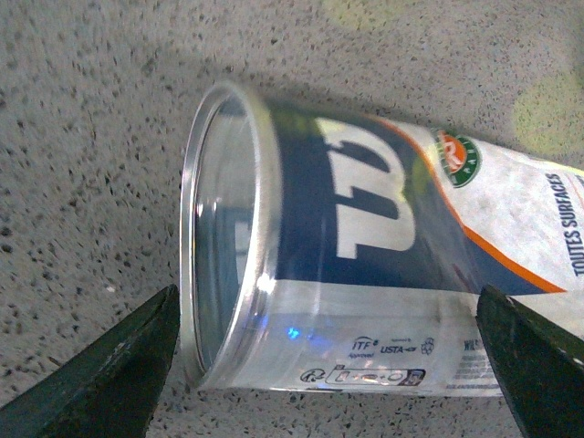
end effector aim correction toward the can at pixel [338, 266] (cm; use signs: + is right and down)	+0, -2
